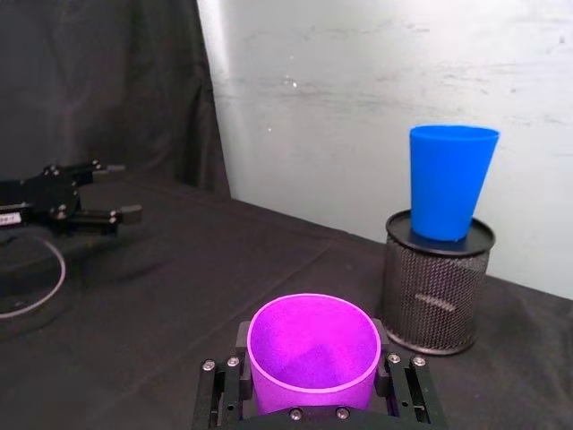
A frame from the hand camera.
<question>What distance is the purple cup located at column 313, row 352 from the camera at?</question>
<answer>16.8 centimeters</answer>
<question>Determine whether the surface at column 143, row 76 or the blue cup located at column 450, row 181 is closer to the camera.</question>
<answer>the blue cup located at column 450, row 181</answer>
<question>Estimate the camera's range to the surface at column 320, row 292.</question>
<answer>37.7 centimeters</answer>
<question>Could you check which is nearer to the camera, the surface at column 133, row 29 or the surface at column 473, row 87?</question>
<answer>the surface at column 473, row 87</answer>
<question>does the surface at column 163, row 386 sit further than 20 centimeters away from the lens</question>
<answer>yes</answer>
<question>What's the depth to the surface at column 449, row 131?</question>
<answer>29.2 centimeters</answer>
